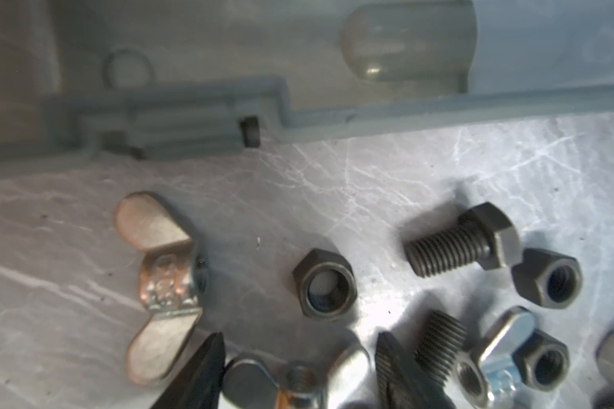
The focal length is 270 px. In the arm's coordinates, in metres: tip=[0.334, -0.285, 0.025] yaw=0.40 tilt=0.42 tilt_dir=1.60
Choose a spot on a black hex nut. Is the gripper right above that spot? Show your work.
Black hex nut: pixel (328, 301)
Spot straight below the gripper: (294, 333)
Offset right in the picture ≈ 0.013 m
Offset up in the picture ≈ 0.014 m
Picture right, in the arm's axes = (cos(yaw), sin(yaw)) = (cos(0.40), sin(0.40)) = (0.921, 0.389)
Picture up, in the arm's axes = (-sin(yaw), cos(yaw)) = (-0.389, 0.921)
Move = offset right × picture right + offset up × picture up = 0.013 × (0.921, 0.389) + 0.014 × (-0.389, 0.921) = (0.007, 0.018) m
Target = tip + move = (0.334, -0.285) + (0.007, 0.018) = (0.341, -0.267) m
Distance to move = √(0.007² + 0.018²) = 0.019 m
Lined up (within 0.02 m)? 0.019 < 0.02, so yes
